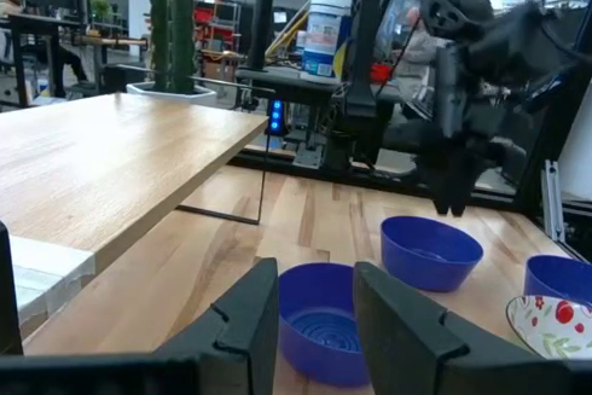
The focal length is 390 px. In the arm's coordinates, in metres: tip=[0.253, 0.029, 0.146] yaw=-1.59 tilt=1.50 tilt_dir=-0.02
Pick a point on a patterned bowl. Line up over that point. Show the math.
Patterned bowl: at (567, 331)
Going straight down, the gripper lands at: (301, 374)
Gap right in the picture: about 0.247 m
Gap up in the picture: about 0.166 m
Picture right, in the arm's axes = (cos(yaw), sin(yaw)) = (cos(-1.59), sin(-1.59)) = (-0.019, -1.000)
Picture up, in the arm's axes = (-sin(yaw), cos(yaw)) = (1.000, -0.019)
Move = gap right * picture right + gap up * picture up = 0.247 * (-0.019, -1.000) + 0.166 * (1.000, -0.019) = (0.161, -0.250) m
Goal = tip + move = (0.253, 0.029) + (0.161, -0.250) = (0.414, -0.221) m
Length of the move = sqrt(0.161^2 + (-0.250)^2) = 0.297 m
Lined up already (within 0.02 m)? 0.297 >= 0.02, so no
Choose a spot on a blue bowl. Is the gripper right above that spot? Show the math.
Blue bowl: at (318, 324)
Going straight down, the gripper lands at: (301, 374)
Gap right in the picture: about 0.042 m
Gap up in the picture: about 0.190 m
Picture right, in the arm's axes = (cos(yaw), sin(yaw)) = (cos(-1.59), sin(-1.59)) = (-0.019, -1.000)
Picture up, in the arm's axes = (-sin(yaw), cos(yaw)) = (1.000, -0.019)
Move = gap right * picture right + gap up * picture up = 0.042 * (-0.019, -1.000) + 0.190 * (1.000, -0.019) = (0.189, -0.046) m
Goal = tip + move = (0.253, 0.029) + (0.189, -0.046) = (0.442, -0.017) m
Length of the move = sqrt(0.189^2 + (-0.046)^2) = 0.195 m
Lined up (within 0.02 m)? 0.195 >= 0.02, so no
